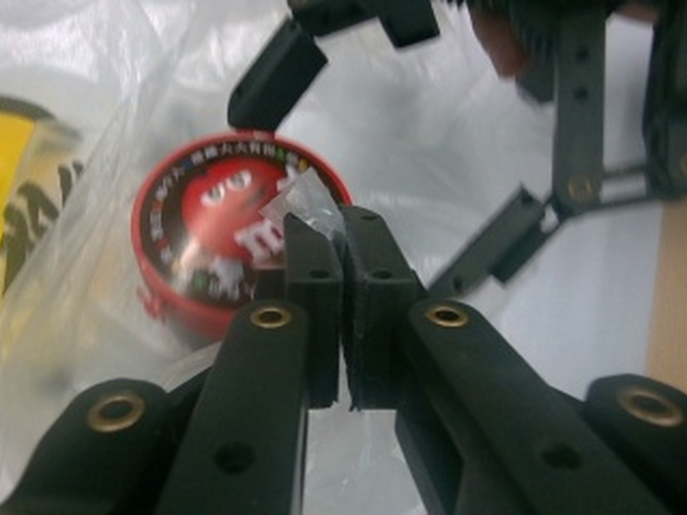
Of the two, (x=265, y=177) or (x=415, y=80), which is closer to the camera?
(x=265, y=177)

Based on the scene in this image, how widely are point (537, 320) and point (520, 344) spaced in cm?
1.6

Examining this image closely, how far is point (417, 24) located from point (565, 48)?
4.9 centimetres

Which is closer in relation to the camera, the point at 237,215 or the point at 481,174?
the point at 237,215

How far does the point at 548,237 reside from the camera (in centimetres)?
12.7

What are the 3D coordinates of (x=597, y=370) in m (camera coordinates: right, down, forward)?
(0.108, 0.048, 0.210)

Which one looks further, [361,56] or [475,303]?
[361,56]

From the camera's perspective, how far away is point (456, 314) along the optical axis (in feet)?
0.256

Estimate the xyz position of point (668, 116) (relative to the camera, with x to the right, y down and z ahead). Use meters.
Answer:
(0.076, -0.033, 0.117)

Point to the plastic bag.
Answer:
(112, 355)

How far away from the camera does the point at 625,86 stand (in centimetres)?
30.9

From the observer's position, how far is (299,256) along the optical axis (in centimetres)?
9.2

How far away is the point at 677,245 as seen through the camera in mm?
254

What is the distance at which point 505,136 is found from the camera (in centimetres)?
27.0

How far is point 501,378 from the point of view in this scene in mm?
63

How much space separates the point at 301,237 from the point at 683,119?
0.308ft

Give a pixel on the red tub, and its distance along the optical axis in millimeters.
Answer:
[230,230], 116 millimeters

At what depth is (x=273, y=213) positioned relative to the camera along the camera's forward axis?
120mm
